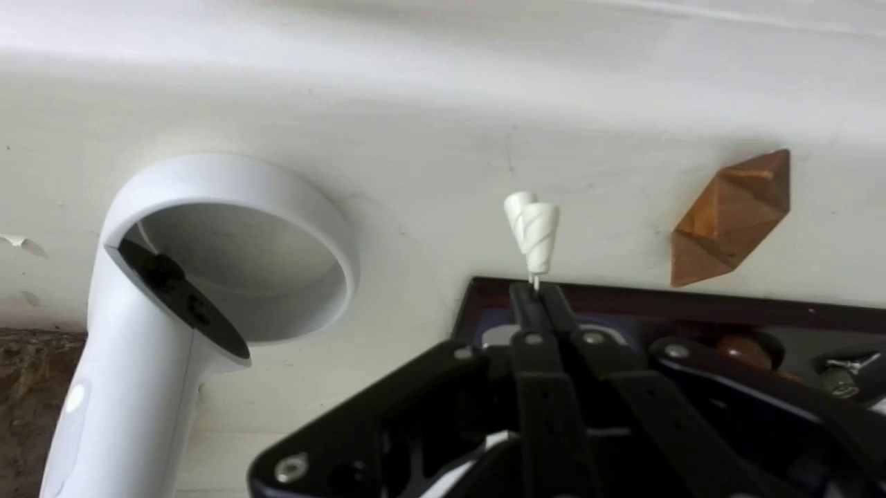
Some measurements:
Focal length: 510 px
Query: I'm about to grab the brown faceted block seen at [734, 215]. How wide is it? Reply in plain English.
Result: Best guess: 0.03 metres.
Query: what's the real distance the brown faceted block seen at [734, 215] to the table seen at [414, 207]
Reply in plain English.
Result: Somewhere around 0.12 metres.
